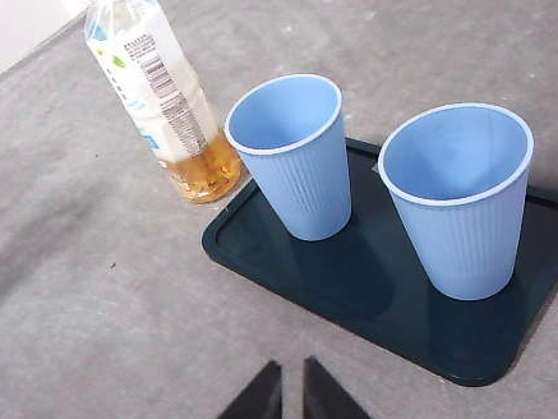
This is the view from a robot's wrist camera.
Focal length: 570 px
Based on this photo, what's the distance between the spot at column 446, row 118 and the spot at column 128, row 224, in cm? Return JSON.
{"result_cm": 31.9}
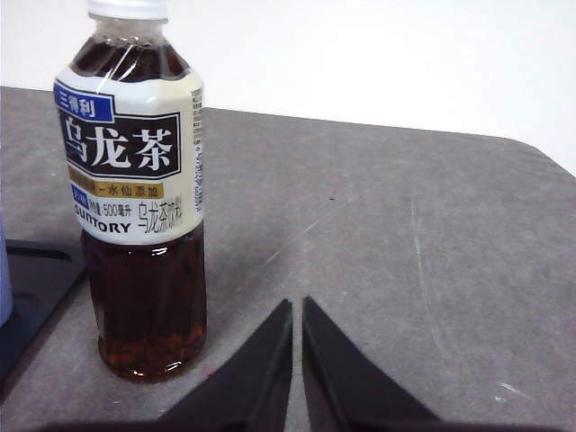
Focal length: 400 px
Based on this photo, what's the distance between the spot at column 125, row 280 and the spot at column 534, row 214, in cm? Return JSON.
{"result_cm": 46.0}
